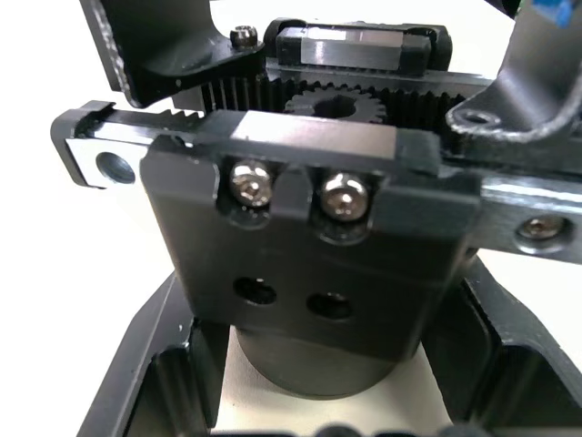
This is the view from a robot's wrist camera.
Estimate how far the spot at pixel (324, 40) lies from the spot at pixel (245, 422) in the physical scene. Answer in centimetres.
Close to 8.5 centimetres.
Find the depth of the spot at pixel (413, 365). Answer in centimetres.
Looks like 8.9 centimetres.
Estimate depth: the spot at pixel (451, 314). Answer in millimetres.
Roughly 68 millimetres from the viewpoint.
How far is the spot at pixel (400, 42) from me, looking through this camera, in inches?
Maybe 2.5 inches.
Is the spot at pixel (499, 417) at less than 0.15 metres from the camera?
Yes
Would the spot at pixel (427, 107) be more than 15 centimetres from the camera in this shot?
No
